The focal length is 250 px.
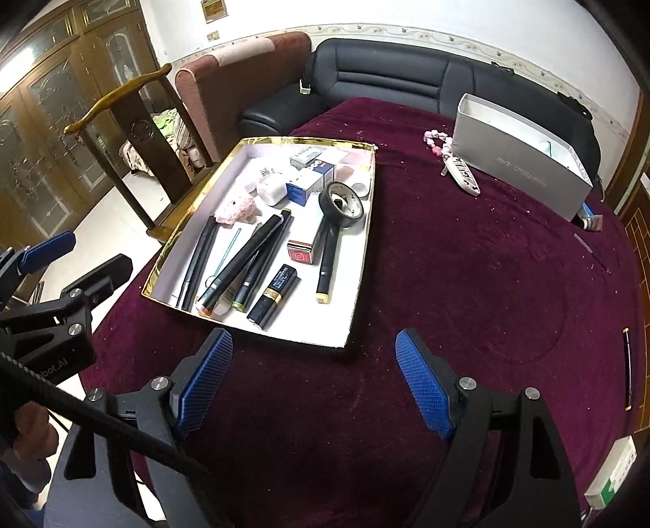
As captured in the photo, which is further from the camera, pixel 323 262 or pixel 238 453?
pixel 323 262

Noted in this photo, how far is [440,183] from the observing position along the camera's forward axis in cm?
35.2

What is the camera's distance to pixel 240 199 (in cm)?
31.6

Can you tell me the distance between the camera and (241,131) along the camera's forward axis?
4.015 ft

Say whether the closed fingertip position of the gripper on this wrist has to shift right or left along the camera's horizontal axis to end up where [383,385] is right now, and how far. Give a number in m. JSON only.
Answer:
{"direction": "right", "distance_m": 0.065}

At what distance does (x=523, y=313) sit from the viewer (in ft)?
0.721

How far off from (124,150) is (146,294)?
2523 mm

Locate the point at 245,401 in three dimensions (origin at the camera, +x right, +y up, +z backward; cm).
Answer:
(-6.5, -13.0, -21.1)

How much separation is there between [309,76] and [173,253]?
1520 millimetres

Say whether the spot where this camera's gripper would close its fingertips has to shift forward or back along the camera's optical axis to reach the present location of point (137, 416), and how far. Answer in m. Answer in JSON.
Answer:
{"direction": "back", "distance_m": 0.076}

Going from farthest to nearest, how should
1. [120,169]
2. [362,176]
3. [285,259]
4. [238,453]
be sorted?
[120,169] → [362,176] → [285,259] → [238,453]

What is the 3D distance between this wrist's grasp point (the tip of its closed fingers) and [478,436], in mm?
95

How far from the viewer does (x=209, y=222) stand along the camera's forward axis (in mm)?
318

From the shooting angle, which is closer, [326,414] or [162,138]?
[326,414]

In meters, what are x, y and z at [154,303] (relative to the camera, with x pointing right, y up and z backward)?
(-0.206, -0.048, -0.277)

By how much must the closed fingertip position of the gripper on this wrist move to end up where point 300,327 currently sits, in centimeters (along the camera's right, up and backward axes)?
(-1.4, -2.5, -11.9)

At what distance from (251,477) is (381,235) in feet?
1.017

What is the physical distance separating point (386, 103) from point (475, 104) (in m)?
0.242

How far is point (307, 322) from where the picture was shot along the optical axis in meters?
0.250

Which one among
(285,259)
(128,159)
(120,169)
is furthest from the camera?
(120,169)

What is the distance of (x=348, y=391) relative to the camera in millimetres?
210

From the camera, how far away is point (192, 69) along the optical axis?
791mm

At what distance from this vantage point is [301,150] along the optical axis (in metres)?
0.360

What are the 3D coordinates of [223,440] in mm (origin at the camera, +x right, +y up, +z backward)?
(-86, -168, -189)

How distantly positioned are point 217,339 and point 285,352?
14.8 cm

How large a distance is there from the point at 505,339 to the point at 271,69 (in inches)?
64.19
